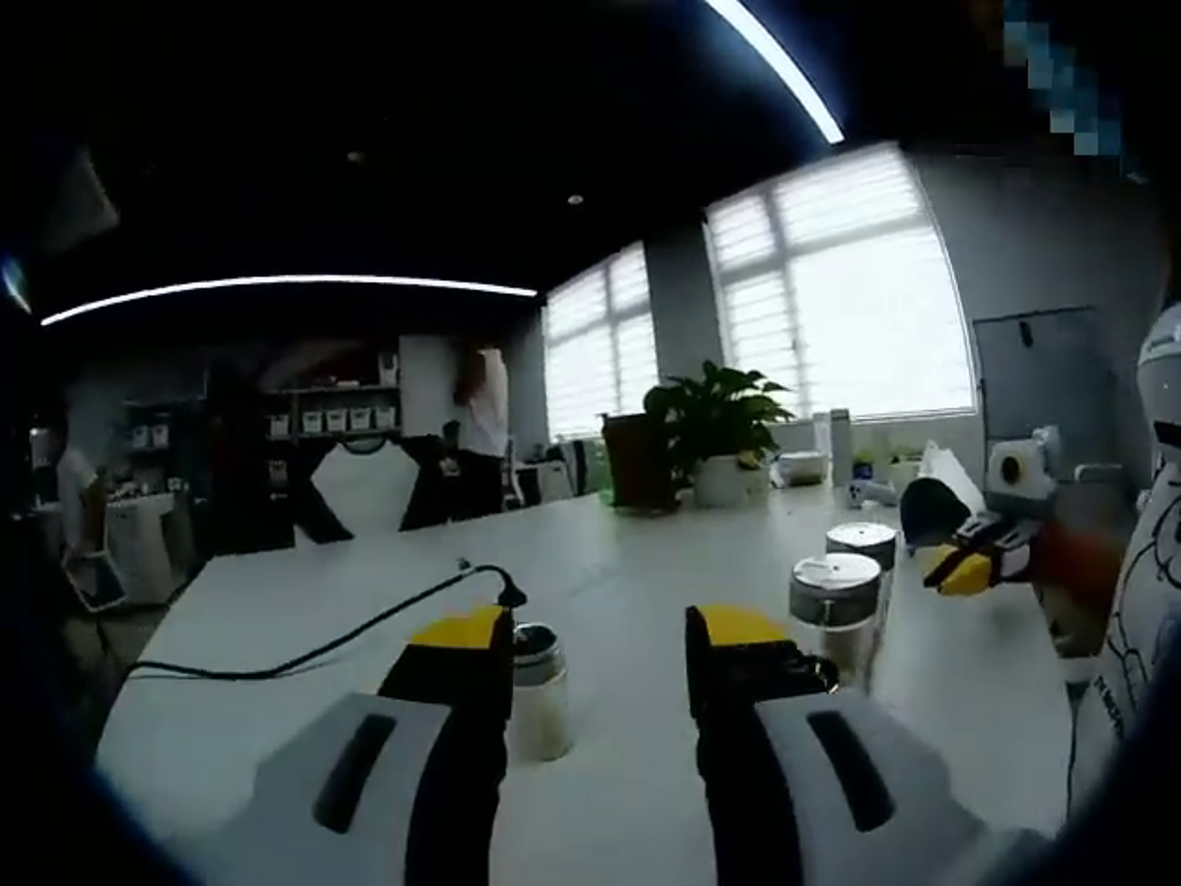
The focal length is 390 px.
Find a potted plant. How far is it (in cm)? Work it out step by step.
Location: (715, 416)
Opposite edges: (670, 458), (780, 405)
Size in pixels = √((780 - 670)² + (458 - 405)²) = 122 px
True size ≈ 31.7 cm
Distance = focal length × true size / size in pixels = 390 × 31.7 / 122 = 101.3 cm
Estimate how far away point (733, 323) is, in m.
2.675
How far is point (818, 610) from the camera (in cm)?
16.9
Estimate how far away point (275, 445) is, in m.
3.361
